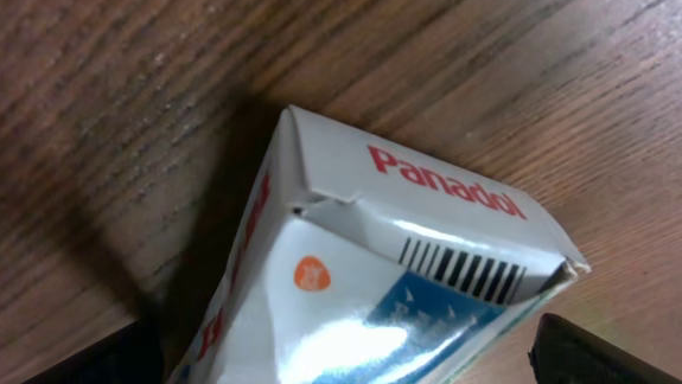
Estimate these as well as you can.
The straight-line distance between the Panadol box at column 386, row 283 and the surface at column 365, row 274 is 0.3 cm.
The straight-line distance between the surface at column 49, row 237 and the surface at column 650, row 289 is 16.0 cm.
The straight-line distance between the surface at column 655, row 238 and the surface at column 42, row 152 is 13.8 cm.
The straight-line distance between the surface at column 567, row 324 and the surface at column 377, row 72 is 6.8 cm.
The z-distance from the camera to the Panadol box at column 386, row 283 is 5.0 cm.
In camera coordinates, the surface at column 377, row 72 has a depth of 6.2 cm.
